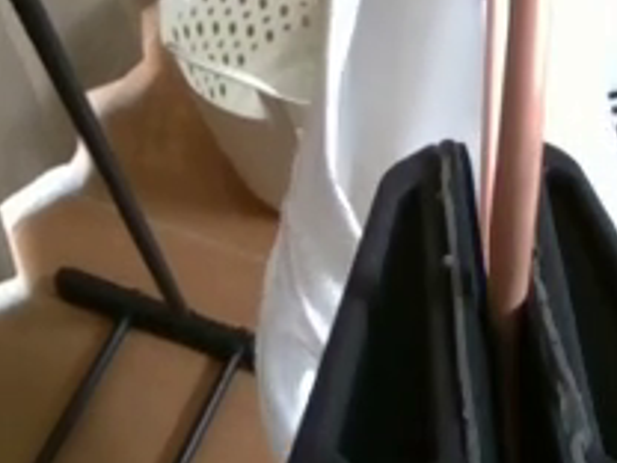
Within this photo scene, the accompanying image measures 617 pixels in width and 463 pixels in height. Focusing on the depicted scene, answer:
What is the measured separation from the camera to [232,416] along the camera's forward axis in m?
1.254

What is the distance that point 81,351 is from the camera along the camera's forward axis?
1.343m

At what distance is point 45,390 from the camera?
1320mm

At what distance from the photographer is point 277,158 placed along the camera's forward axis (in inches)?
49.35

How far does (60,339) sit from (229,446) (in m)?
0.294

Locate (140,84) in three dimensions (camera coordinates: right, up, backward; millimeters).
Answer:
(-263, 236, -1584)

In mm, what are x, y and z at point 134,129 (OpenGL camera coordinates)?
(-266, 161, -1551)

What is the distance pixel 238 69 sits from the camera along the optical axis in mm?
1456

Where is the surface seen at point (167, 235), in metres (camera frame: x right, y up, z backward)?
(-0.199, -0.006, -1.433)

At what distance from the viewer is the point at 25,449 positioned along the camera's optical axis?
1.276 metres

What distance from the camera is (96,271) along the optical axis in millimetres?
1412

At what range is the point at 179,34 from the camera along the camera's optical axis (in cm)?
127.2

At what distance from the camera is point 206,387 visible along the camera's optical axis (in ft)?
4.215
